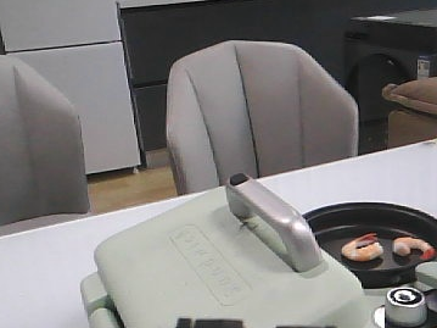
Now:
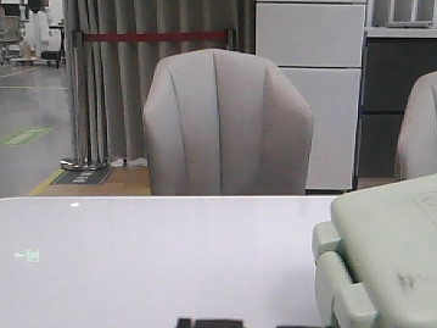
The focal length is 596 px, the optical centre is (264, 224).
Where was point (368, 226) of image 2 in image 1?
[130, 276]
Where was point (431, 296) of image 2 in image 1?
out of view
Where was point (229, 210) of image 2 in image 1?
out of view
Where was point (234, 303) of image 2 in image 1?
out of view
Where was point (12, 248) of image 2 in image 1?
out of view
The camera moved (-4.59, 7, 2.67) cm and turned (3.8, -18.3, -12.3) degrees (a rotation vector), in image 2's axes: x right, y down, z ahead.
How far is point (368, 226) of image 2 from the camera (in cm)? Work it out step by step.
Match in image 1: (130, 276)
Lens distortion: small
Corrected for the turn = (130, 276) rotated by (-3.8, 18.3, 12.3) degrees = (309, 305)
Disparity in y = 305 - 226 = 79 px
Pixels from centre = 305 - 224 = 81 px
Depth = (focal length * move down - pixels from centre * move ahead) / disparity = (596 * 7 - 81 * 2.67) / 79 = (4172 - 216.27) / 79 = 3955.73 / 79 = 50.1 cm
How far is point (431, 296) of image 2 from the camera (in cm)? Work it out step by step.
Match in image 1: out of view, so can't triangulate
Depth ≈ 37.4 cm
